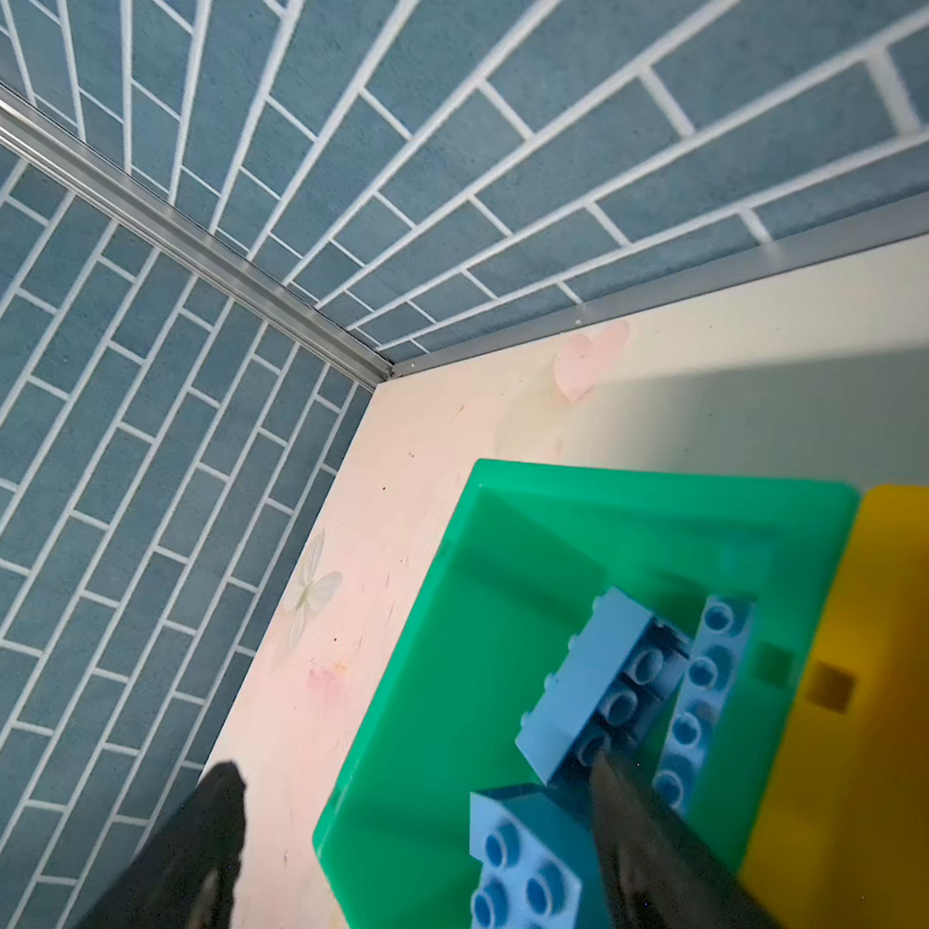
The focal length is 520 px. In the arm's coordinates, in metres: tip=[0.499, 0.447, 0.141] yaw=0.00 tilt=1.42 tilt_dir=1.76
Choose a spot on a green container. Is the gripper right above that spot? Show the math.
Green container: pixel (619, 482)
Going straight down, the gripper lands at: (748, 903)
Offset right in the image: about 0.043 m (measured parallel to the ground, though from here the point appears left of the landing spot)
Offset up in the image: about 0.068 m
Image right, in the arm's axes = (cos(yaw), sin(yaw)) = (cos(0.00), sin(0.00)) = (1.000, 0.000)
Image up, in the arm's axes = (-sin(yaw), cos(yaw)) = (0.000, 1.000)
Move = offset right * image right + offset up * image up = 0.043 * (1.000, 0.000) + 0.068 * (0.000, 1.000) = (0.043, 0.068) m
Target = tip + move = (0.499, 0.447) + (0.043, 0.068) = (0.542, 0.515) m
Distance to move = sqrt(0.043^2 + 0.068^2) = 0.080 m
Lined up (within 0.02 m)? 0.080 >= 0.02, so no
